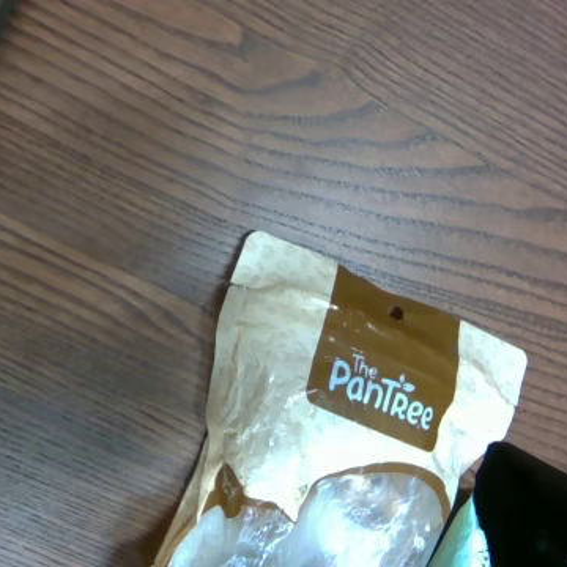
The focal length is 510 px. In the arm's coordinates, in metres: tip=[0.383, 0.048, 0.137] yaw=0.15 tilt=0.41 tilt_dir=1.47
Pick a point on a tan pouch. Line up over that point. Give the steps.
Tan pouch: pixel (366, 388)
Spot straight below the gripper: (189, 339)
Error right in the picture ≈ 0.073 m
Error up in the picture ≈ -0.016 m
Picture right, in the arm's axes = (cos(yaw), sin(yaw)) = (cos(0.15), sin(0.15)) = (0.989, 0.149)
Picture up, in the arm's axes = (-sin(yaw), cos(yaw)) = (-0.149, 0.989)
Move = error right × picture right + error up × picture up = 0.073 × (0.989, 0.149) + (-0.016) × (-0.149, 0.989) = (0.075, -0.005) m
Goal = tip + move = (0.383, 0.048) + (0.075, -0.005) = (0.458, 0.043) m
Distance to move = √(0.075² + (-0.005)²) = 0.075 m
Lined up to begin with (within 0.02 m)? 0.075 ≥ 0.02, so no
